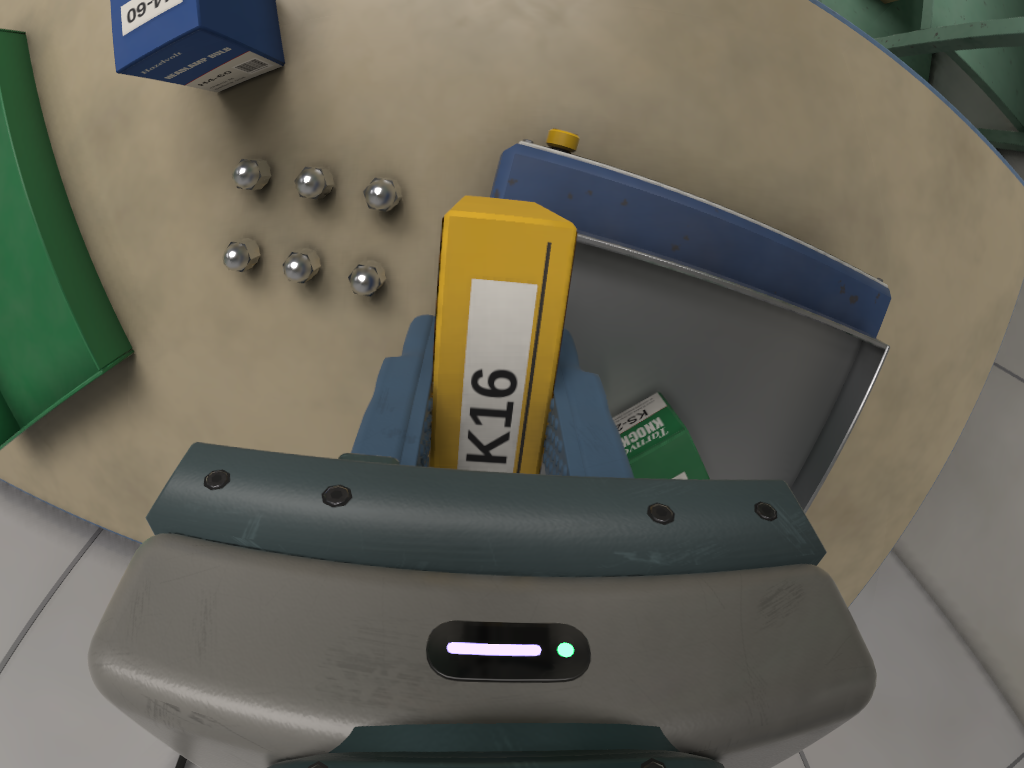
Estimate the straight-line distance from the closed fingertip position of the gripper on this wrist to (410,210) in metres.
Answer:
0.204

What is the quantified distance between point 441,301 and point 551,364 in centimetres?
3.1

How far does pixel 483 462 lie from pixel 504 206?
7.3cm

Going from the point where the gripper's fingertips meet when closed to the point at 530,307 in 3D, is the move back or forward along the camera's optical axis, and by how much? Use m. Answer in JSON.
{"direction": "back", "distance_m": 0.051}

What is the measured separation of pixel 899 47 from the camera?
55.6 centimetres

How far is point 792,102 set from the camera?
0.295 metres

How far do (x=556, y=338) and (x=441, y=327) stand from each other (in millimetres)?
27

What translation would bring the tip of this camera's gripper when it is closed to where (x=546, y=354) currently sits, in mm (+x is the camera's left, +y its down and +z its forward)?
(-16, 5, -45)

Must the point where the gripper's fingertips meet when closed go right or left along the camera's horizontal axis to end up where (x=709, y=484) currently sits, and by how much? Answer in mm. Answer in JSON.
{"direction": "right", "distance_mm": 42}

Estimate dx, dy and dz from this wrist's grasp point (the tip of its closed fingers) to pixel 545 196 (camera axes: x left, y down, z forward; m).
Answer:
(-0.026, -0.088, 0.086)

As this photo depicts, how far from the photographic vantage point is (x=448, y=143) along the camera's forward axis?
0.305 m

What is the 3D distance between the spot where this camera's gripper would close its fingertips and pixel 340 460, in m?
0.093

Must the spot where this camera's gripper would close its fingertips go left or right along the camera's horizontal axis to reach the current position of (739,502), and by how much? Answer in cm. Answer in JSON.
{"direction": "right", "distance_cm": 4.7}

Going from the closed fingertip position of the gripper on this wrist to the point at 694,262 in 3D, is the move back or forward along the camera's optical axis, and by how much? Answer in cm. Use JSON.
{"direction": "forward", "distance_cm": 10.5}

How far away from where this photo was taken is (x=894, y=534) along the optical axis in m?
0.507

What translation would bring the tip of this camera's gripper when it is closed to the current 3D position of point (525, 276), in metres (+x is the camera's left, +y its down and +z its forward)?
(-0.011, -0.012, -0.053)

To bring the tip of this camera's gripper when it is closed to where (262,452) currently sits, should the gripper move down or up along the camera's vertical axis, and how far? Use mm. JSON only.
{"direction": "down", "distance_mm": 24}

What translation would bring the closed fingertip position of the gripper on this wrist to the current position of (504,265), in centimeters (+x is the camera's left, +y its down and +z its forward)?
(-0.6, -1.4, -5.5)

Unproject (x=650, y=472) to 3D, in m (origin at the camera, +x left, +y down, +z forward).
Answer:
(-0.077, 0.049, 0.262)

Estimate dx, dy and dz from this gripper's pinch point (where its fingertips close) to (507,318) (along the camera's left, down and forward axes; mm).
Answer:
(-6, -3, -50)
